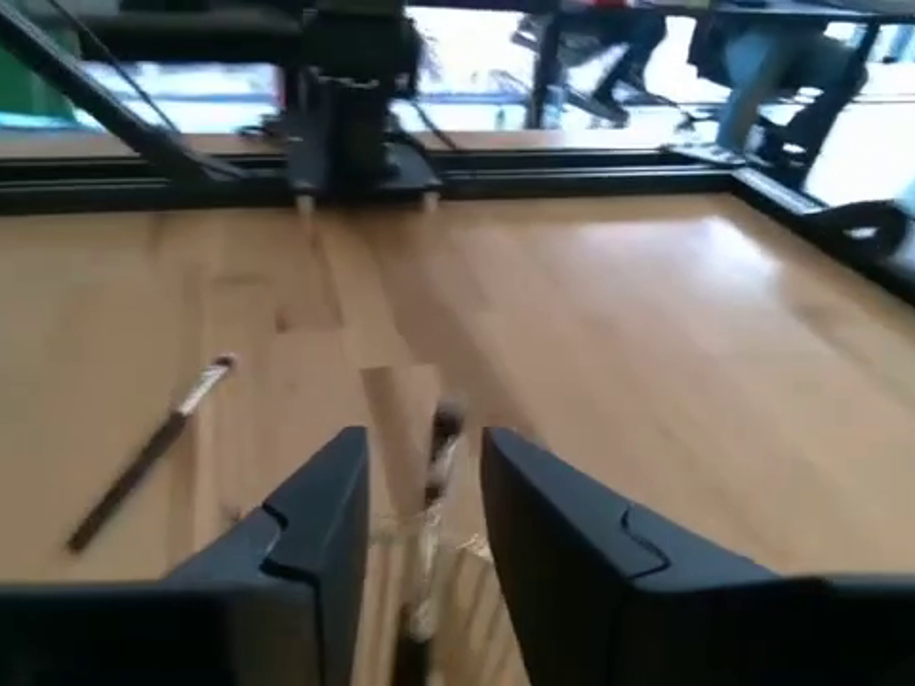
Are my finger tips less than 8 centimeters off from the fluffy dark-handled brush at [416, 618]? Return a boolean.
false
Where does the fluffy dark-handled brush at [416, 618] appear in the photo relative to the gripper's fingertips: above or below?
below
